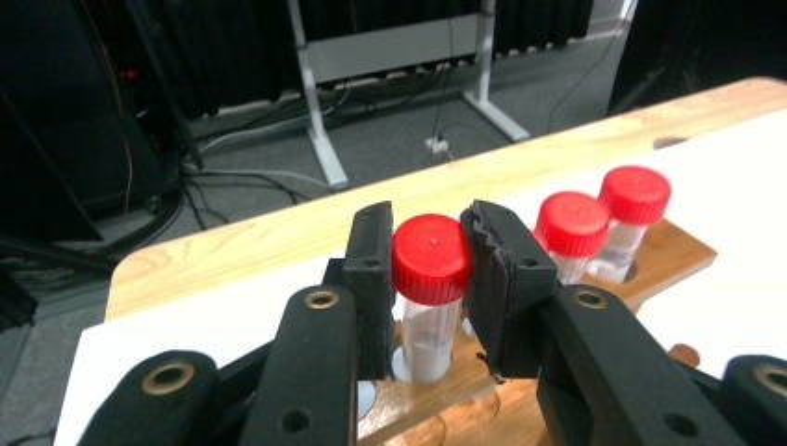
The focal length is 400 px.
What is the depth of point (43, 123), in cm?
105.2
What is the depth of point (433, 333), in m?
0.097
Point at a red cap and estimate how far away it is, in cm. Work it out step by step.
Pixel: (433, 262)
Opposite edges: (431, 214), (431, 303)
Size in the image = 303 - 214 = 89 px
Actual size: about 2.0 cm
Depth = focal length * actual size / size in the image = 400 * 2.0 / 89 = 9.0 cm
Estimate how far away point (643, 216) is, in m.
0.132
